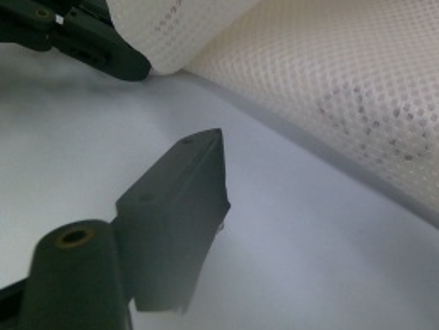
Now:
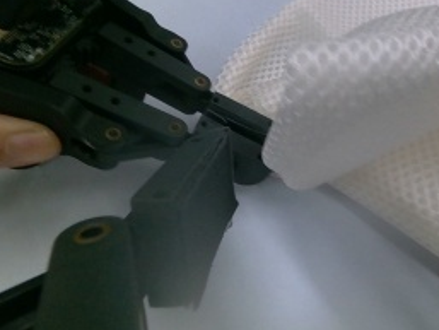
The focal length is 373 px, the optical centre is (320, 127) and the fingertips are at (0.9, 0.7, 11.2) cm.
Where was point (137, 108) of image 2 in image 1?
out of view
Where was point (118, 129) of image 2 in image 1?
out of view
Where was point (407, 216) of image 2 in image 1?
[275, 98]
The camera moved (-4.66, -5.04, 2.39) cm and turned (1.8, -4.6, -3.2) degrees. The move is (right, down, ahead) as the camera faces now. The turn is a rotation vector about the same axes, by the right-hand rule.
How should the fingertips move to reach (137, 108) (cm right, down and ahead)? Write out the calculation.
In image 1: out of view, so can't triangulate
Depth ≈ 15.4 cm
Right of the camera = (x - centre x) * depth / focal length = (137 - 320) * 15.4 / 373 = -7.6 cm
Down from the camera = (y - centre y) * depth / focal length = (108 - 127) * 15.4 / 373 = -0.8 cm
Offset = (right, down, depth) - fingertips = (-7.6, -0.8, 15.4) - (0.9, 0.7, 11.2) = (-8.5, -1.5, 4.2) cm
Between the fingers? no
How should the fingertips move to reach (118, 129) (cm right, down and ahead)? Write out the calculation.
In image 1: out of view, so can't triangulate
Depth ≈ 15.2 cm
Right of the camera = (x - centre x) * depth / focal length = (118 - 320) * 15.2 / 373 = -8.2 cm
Down from the camera = (y - centre y) * depth / focal length = (129 - 127) * 15.2 / 373 = 0.1 cm
Offset = (right, down, depth) - fingertips = (-8.2, 0.1, 15.2) - (0.9, 0.7, 11.2) = (-9.1, -0.6, 4.0) cm
Between the fingers? no
